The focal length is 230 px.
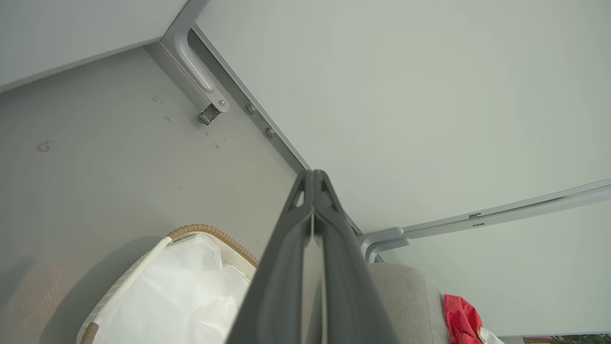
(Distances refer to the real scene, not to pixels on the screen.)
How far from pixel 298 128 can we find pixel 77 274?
0.576 meters

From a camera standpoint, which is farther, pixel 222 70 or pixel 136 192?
pixel 222 70

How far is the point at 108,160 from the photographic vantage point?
1.363 feet

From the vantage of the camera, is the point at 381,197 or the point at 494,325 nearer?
the point at 381,197

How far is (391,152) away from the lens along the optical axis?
690 mm

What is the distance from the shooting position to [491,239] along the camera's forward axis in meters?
0.801

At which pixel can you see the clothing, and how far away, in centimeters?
[460, 320], 52.4 centimeters

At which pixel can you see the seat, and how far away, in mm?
[405, 300], 556 mm

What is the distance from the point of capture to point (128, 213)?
412mm

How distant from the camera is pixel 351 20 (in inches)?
20.17

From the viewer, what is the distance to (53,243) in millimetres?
319

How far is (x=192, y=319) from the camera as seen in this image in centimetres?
39.3

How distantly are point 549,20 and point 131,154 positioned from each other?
84.7cm

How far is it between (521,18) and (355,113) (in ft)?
1.252

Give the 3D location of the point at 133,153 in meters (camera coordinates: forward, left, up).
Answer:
(0.455, 0.343, 0.018)

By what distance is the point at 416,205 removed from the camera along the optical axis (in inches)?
31.31

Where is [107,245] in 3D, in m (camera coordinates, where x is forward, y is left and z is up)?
(0.371, 0.329, -0.138)

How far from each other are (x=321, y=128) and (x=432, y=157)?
331 mm
